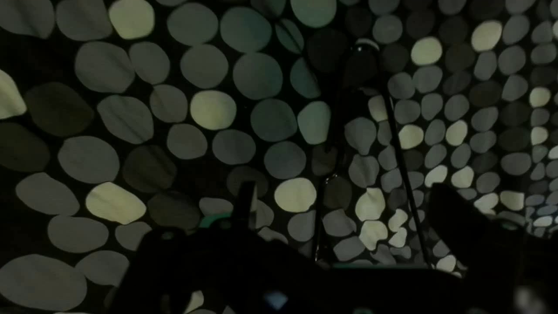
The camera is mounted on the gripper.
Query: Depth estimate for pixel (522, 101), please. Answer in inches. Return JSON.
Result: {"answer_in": 15.1}
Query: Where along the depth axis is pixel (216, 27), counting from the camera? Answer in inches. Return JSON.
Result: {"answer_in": 11.7}
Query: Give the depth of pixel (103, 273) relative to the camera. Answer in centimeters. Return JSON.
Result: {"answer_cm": 36.8}
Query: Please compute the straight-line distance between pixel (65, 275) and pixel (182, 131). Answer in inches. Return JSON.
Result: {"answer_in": 8.7}
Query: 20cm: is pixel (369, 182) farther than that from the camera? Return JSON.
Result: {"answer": true}
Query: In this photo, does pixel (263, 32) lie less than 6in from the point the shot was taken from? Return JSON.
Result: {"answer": false}
